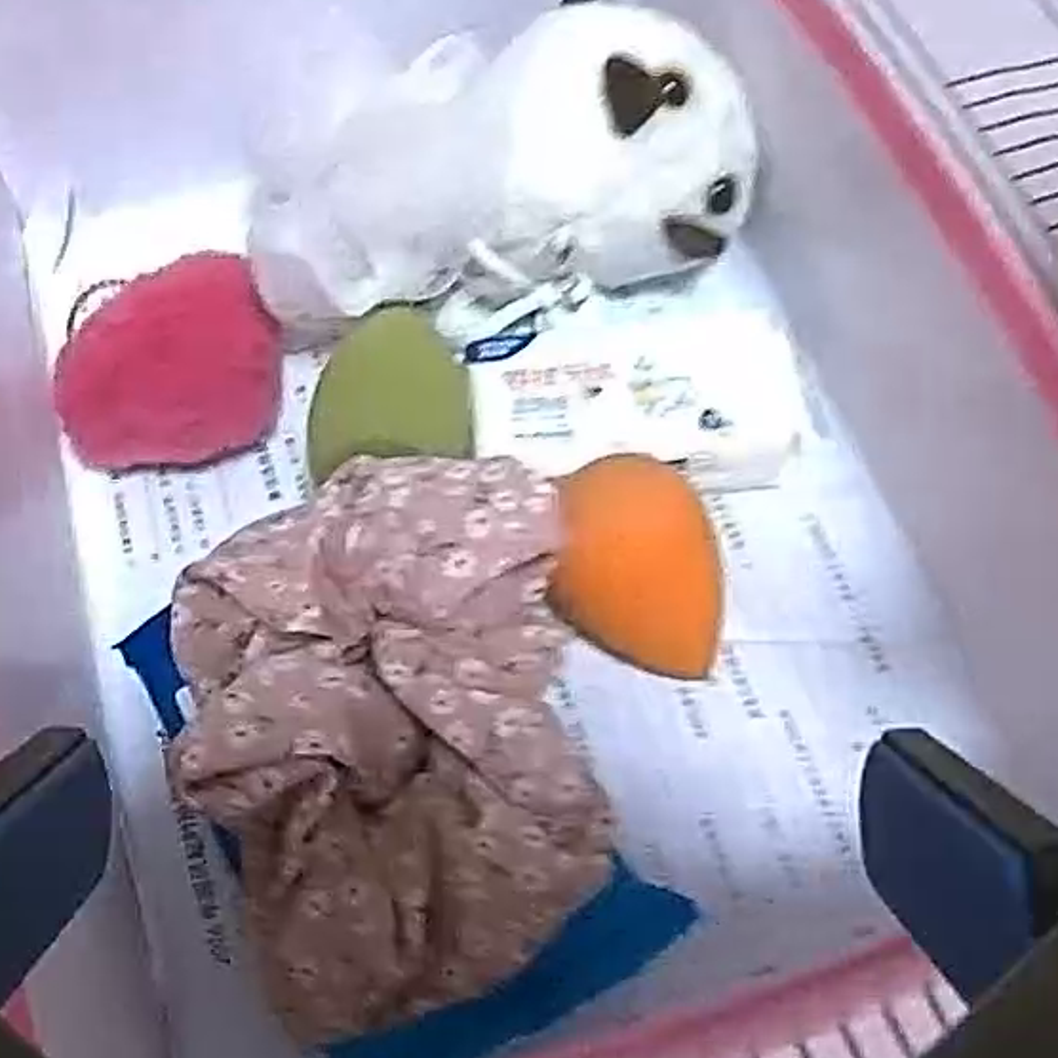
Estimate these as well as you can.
Knock the red puff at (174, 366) into the green sponge: which way does the green sponge go on camera, right or left?
=> right
If you kept only the pixel columns with index above width / 2, would the red puff still be visible?
=> no
